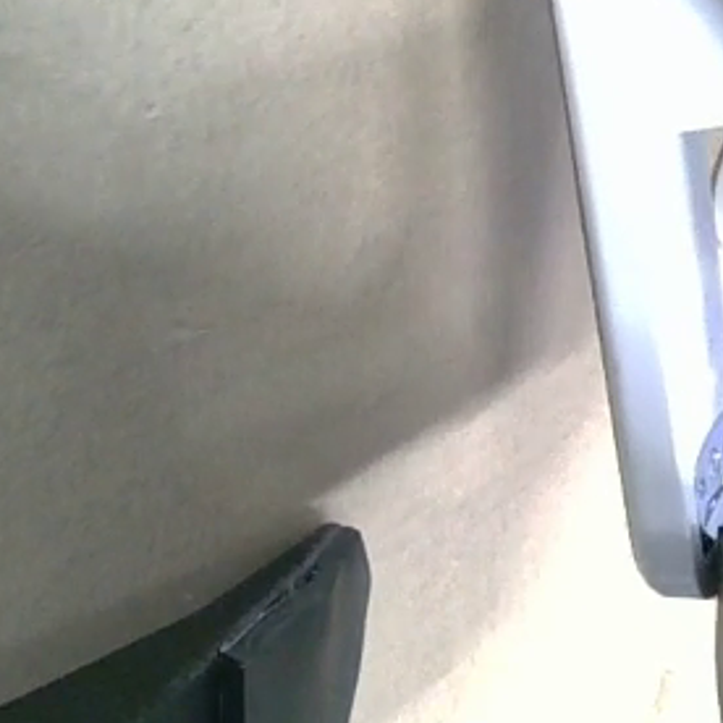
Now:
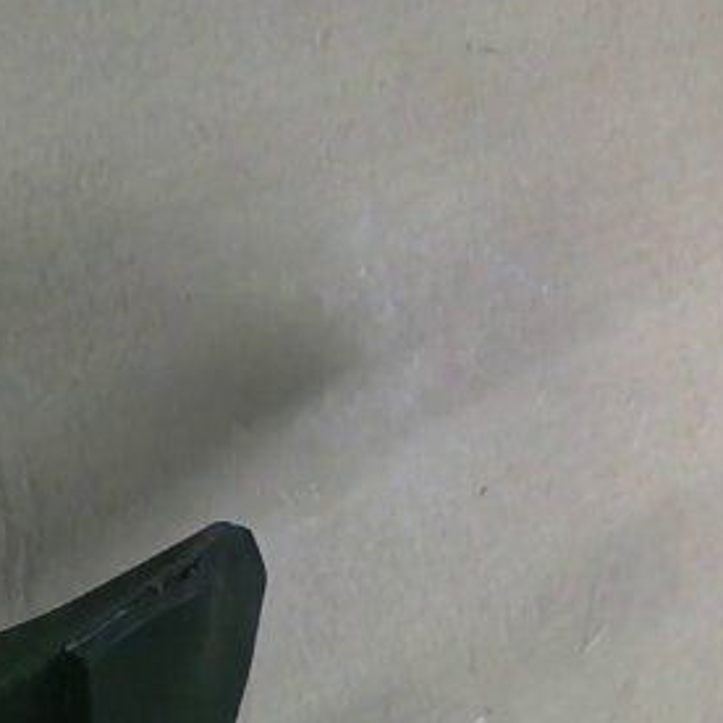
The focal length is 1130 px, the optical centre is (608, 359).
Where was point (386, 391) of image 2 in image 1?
out of view
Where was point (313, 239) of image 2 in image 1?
out of view
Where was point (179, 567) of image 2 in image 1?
on the gripper
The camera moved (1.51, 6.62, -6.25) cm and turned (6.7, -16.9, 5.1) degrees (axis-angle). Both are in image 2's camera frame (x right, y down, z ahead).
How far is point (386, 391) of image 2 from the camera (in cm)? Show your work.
Same point in image 1: out of view, so can't triangulate
Depth: about 19.2 cm
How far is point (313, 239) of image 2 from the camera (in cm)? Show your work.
Same point in image 1: out of view, so can't triangulate
Depth: about 17.8 cm
